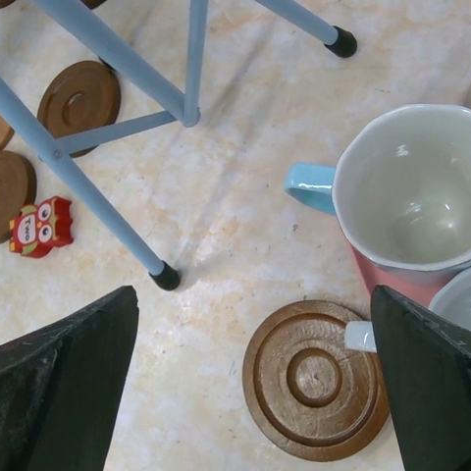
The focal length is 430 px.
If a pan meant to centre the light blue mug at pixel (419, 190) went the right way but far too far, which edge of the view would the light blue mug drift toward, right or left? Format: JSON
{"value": "left"}
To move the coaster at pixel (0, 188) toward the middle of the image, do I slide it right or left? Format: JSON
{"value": "right"}
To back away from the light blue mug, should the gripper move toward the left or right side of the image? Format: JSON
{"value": "left"}
